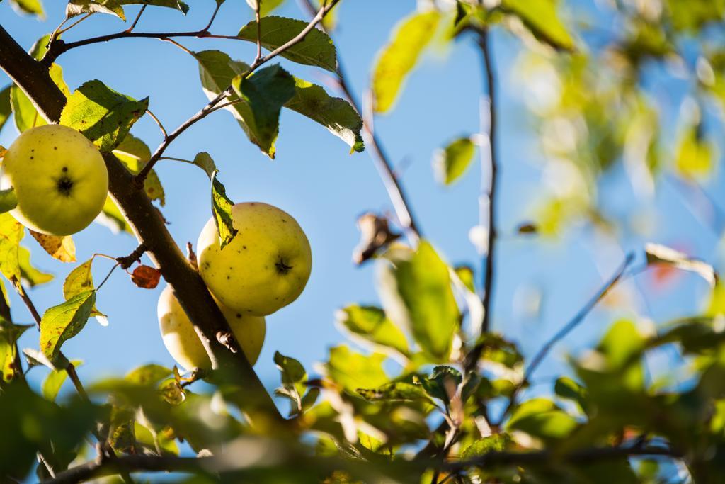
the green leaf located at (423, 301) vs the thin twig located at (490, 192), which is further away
thin twig
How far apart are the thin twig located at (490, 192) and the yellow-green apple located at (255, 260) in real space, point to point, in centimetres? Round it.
20
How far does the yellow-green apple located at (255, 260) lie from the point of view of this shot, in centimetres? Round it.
63
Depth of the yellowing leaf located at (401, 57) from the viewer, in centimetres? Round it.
79
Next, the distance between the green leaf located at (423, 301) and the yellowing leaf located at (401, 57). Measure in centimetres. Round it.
28
